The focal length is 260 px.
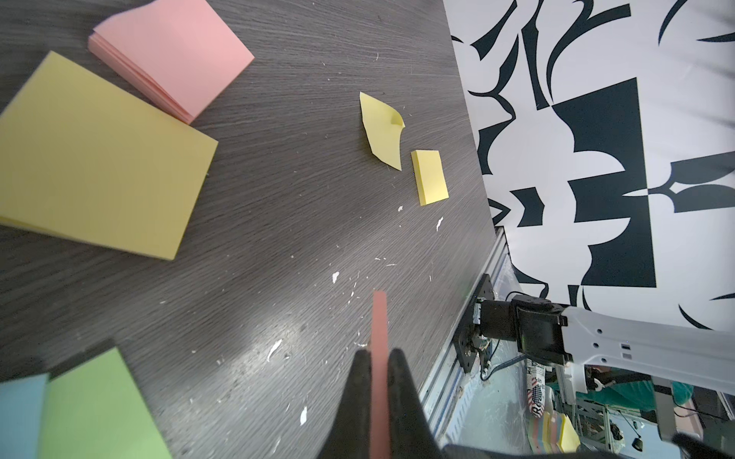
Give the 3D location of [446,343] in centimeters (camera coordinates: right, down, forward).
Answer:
(11.1, 17.7, 39.5)

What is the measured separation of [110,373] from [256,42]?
8.72 inches

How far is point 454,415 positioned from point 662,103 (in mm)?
643

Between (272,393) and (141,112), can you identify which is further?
(272,393)

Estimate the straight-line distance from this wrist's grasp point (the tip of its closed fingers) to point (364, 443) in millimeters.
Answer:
37

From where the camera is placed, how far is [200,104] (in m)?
0.156

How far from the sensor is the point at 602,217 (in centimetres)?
58.9

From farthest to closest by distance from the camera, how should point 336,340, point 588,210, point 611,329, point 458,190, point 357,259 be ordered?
point 588,210 → point 458,190 → point 611,329 → point 357,259 → point 336,340

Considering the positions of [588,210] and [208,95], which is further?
[588,210]

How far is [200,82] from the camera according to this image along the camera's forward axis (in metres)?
0.158

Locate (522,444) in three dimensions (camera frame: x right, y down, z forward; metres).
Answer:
(0.354, 0.503, 0.615)

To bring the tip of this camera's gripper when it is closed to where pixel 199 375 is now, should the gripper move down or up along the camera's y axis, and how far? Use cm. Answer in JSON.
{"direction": "down", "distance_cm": 3.6}

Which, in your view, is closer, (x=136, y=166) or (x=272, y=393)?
(x=136, y=166)

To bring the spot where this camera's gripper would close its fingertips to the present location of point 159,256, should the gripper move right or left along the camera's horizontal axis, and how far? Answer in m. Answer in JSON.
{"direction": "left", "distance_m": 0.114}

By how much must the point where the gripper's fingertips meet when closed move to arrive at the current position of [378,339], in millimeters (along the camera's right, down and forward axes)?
(1, -9, 1)

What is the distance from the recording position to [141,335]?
5.37 inches

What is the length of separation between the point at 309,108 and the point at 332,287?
0.517ft

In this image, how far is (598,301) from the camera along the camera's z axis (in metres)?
0.647

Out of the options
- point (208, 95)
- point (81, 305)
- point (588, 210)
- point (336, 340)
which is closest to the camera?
point (81, 305)

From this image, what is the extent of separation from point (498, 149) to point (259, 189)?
0.642 m

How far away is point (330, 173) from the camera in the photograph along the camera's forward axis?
0.251 metres

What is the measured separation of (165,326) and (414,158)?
1.062 ft

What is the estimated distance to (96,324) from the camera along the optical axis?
125mm

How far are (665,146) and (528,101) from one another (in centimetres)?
26.2

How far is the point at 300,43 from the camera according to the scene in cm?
24.0

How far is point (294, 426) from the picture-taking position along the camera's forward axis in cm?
19.5

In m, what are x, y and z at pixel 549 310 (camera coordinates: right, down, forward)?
(0.262, 0.125, 0.385)
